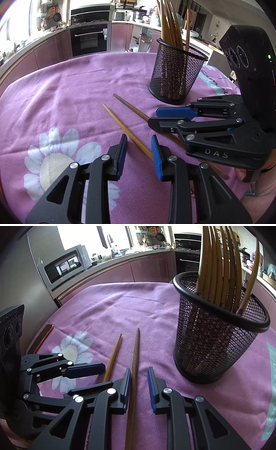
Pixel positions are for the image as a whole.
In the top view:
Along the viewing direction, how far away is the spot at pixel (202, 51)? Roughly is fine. 55 centimetres.
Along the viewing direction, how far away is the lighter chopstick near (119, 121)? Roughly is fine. 14 centimetres.
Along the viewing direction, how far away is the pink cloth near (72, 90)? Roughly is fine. 16 centimetres.
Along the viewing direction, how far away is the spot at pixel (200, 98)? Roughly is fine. 14 centimetres.
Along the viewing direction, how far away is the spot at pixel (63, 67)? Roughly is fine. 20 centimetres.
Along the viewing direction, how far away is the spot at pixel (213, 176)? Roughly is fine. 5 centimetres.
